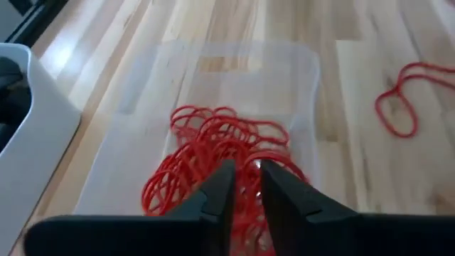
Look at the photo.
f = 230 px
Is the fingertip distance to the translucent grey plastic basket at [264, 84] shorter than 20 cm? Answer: yes
